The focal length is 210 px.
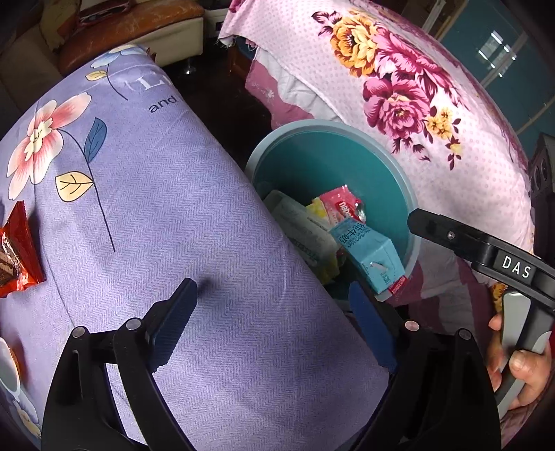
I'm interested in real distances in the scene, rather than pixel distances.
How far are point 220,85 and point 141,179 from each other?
1.008 metres

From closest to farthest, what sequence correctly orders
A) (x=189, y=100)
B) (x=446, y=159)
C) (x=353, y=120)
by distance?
1. (x=446, y=159)
2. (x=353, y=120)
3. (x=189, y=100)

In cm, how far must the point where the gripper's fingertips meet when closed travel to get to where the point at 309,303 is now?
3.0

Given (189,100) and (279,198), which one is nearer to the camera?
(279,198)

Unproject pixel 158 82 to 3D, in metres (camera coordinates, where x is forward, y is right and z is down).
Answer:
(0.171, -0.124, -0.158)

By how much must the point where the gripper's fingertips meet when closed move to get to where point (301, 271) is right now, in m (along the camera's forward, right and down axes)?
(0.008, 0.020, -0.005)

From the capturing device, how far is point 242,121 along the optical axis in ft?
2.710

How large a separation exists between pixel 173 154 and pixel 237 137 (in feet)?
2.388

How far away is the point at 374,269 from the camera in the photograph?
19.3cm

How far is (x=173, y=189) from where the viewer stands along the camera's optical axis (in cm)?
13.8

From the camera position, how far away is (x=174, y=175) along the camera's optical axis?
0.141 metres

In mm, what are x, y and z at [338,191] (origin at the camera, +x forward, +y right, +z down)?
(349, 115, -59)

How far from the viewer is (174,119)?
0.156 m

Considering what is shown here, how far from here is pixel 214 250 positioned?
0.130 m

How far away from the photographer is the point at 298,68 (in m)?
0.364

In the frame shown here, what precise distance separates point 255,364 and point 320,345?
0.044 meters

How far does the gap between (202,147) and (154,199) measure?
0.054 m

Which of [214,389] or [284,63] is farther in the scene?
[284,63]

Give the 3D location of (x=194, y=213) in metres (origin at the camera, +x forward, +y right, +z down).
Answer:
(0.136, -0.052, -0.008)

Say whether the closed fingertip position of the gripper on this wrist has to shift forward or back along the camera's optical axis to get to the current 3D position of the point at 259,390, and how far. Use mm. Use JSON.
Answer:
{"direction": "back", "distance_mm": 23}

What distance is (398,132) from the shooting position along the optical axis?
0.288 metres

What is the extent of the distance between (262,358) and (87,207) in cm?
16.9

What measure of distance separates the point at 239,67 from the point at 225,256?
30.28 inches

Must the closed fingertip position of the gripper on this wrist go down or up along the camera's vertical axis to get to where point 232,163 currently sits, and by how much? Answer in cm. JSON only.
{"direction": "up", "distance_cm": 8.3}

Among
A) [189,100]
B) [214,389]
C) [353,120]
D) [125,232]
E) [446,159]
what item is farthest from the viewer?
[189,100]

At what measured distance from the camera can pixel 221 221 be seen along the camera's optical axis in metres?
0.137

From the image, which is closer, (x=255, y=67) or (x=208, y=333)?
(x=208, y=333)
